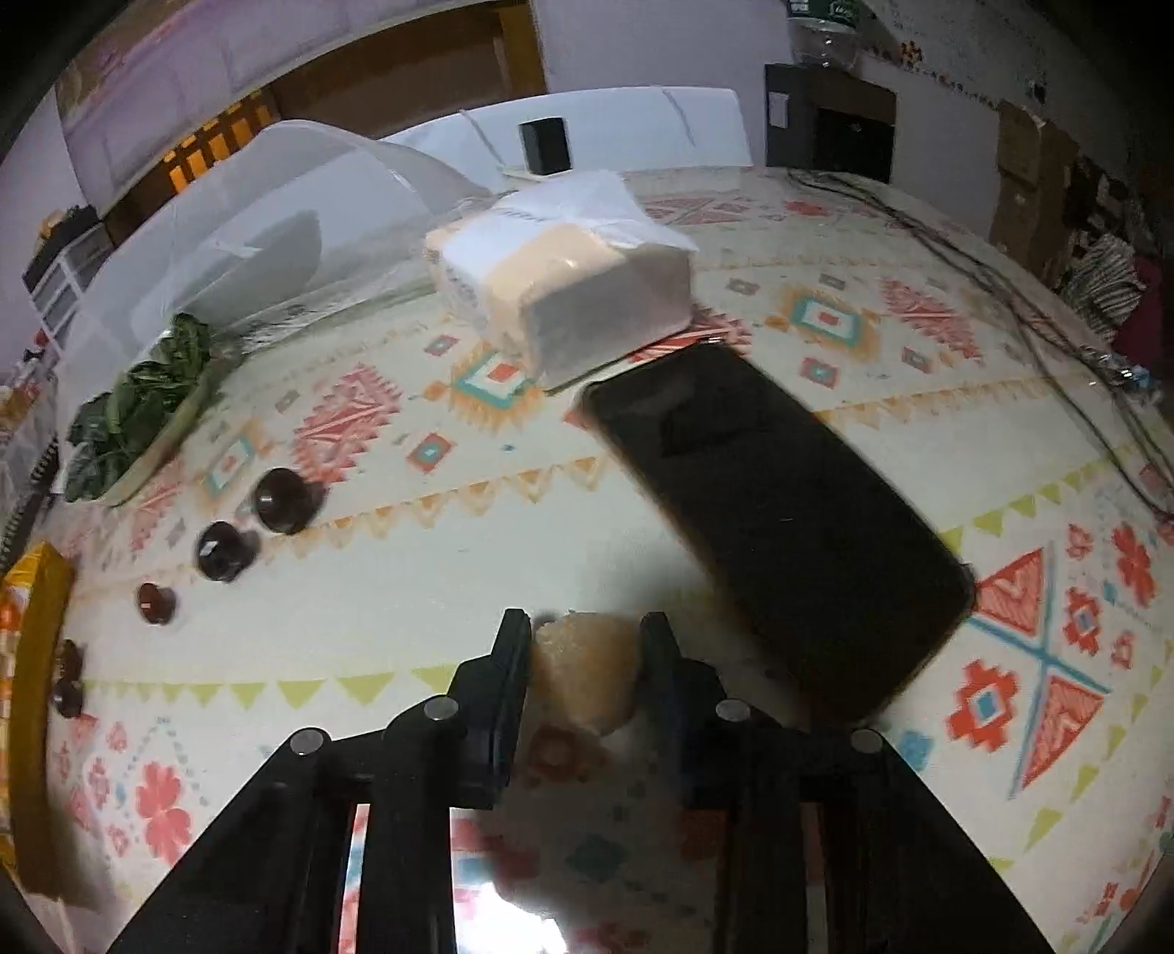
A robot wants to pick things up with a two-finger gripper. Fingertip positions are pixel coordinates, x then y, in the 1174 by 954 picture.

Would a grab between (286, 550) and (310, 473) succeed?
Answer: Yes

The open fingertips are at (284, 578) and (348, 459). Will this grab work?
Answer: No

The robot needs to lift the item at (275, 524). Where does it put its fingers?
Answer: [[256, 551], [326, 470]]

